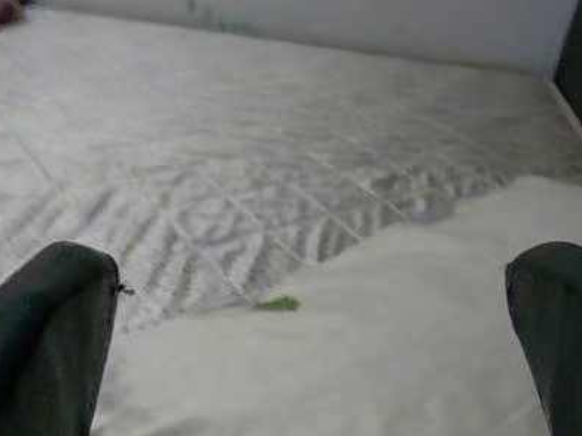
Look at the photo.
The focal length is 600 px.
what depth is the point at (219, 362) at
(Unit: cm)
37.8

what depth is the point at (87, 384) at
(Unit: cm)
8.9

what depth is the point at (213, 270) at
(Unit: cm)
67.8

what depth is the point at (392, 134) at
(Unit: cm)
102.9

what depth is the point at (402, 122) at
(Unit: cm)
107.7

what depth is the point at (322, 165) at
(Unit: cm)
91.1

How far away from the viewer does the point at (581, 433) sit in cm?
8.4

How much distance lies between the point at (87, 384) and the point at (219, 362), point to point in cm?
29.7

